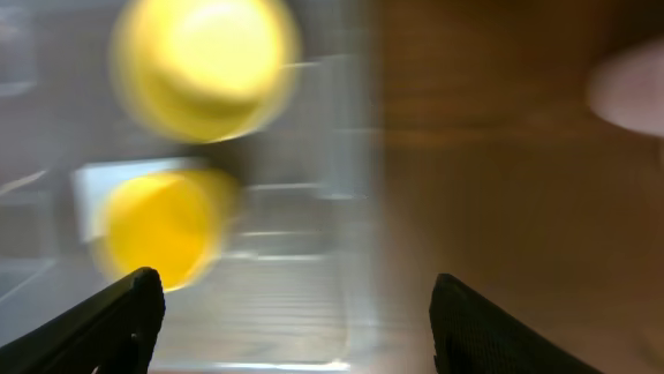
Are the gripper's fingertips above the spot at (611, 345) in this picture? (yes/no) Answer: Yes
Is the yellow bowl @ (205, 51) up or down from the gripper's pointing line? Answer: up
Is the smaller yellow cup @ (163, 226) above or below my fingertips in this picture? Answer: Above
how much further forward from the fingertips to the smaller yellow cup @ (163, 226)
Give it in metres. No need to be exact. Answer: 0.14
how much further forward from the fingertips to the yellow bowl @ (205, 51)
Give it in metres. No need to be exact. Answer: 0.24
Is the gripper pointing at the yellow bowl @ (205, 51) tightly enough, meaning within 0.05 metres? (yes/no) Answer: No
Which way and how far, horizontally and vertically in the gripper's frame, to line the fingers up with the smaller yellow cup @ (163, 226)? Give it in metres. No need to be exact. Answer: left: 0.09 / down: 0.07
